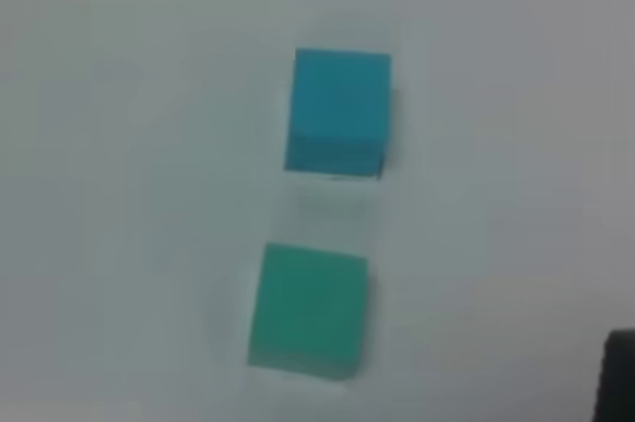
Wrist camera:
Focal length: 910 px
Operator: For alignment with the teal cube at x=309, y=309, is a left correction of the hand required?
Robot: No.
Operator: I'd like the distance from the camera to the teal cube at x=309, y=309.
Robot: ~32.4 cm.
